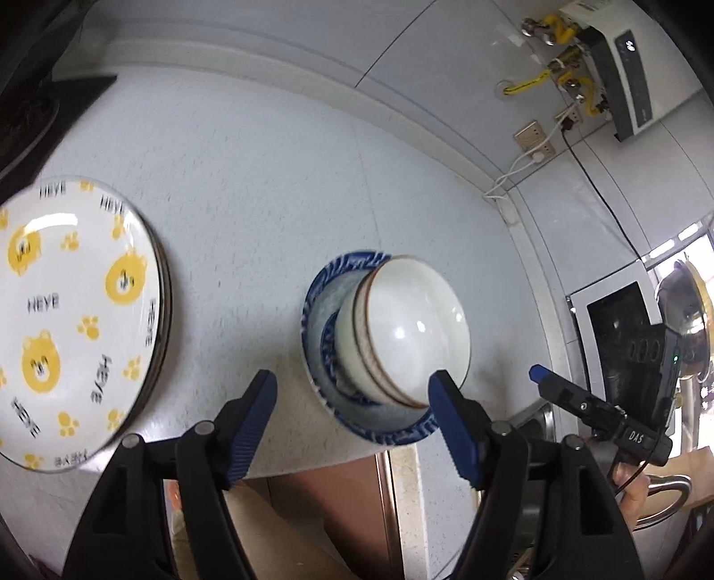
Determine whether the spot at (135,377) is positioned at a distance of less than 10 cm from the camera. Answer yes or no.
no

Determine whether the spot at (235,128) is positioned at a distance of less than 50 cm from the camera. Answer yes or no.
yes

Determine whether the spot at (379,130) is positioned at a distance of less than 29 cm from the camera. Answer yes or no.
no

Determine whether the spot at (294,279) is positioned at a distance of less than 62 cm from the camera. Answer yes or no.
yes

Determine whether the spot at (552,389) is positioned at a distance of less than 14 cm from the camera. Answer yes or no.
no

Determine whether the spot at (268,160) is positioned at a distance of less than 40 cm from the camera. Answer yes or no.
yes

